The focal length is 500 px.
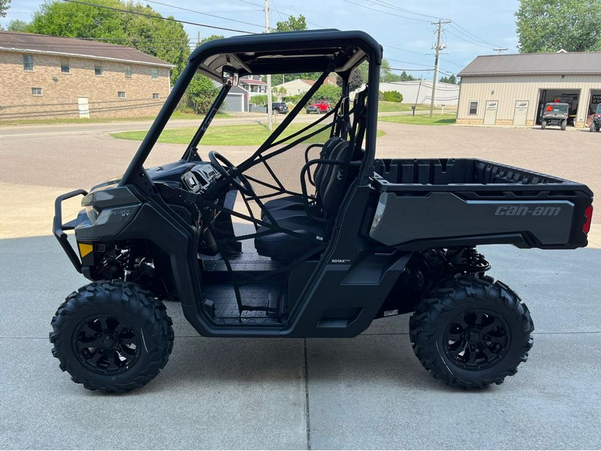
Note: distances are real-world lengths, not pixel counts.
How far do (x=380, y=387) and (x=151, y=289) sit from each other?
168cm

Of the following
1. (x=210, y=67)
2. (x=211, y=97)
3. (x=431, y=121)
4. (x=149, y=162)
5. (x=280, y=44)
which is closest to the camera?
(x=280, y=44)

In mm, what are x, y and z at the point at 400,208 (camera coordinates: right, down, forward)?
(551, -94, 2762)

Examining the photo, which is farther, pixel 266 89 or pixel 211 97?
pixel 266 89

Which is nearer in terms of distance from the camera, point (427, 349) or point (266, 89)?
point (427, 349)

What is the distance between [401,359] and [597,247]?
13.6ft

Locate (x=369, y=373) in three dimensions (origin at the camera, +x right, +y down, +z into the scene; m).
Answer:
(0.45, 0.97, 3.27)

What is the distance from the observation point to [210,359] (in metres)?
3.46

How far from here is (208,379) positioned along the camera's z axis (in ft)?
10.5

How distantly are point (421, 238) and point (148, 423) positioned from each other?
1.82 m

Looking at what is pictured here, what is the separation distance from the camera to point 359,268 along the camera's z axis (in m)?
2.94

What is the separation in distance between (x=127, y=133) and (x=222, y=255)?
2224 centimetres

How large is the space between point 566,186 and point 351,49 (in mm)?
1455

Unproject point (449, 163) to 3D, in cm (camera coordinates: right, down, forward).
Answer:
(137, -58, 462)

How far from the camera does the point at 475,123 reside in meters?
37.3

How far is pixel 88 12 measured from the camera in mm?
50344

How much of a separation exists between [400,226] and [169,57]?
5661 cm

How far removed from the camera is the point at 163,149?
16016 millimetres

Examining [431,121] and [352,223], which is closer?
[352,223]

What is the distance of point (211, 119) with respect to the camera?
3953 millimetres

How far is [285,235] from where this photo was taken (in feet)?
10.3

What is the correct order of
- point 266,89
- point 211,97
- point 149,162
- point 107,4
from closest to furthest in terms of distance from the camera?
point 211,97, point 149,162, point 266,89, point 107,4

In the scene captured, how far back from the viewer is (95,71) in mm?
37594
